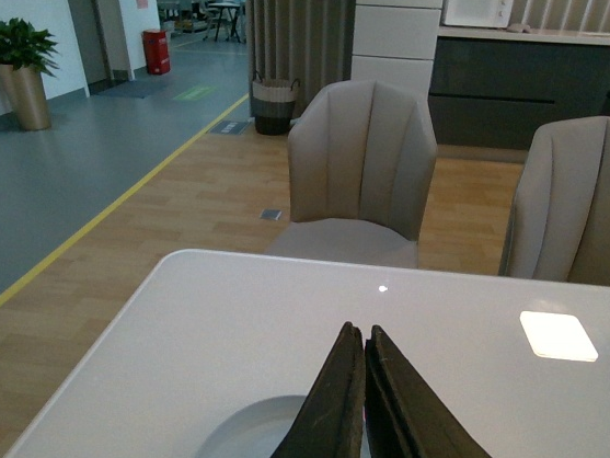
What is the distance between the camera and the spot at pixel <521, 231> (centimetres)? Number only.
100.9
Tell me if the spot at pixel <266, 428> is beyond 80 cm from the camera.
No
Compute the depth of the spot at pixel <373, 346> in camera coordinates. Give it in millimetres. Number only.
89
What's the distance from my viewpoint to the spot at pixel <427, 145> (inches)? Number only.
44.6
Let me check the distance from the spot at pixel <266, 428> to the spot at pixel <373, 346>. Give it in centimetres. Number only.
41.7
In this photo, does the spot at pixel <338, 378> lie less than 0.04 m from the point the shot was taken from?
No
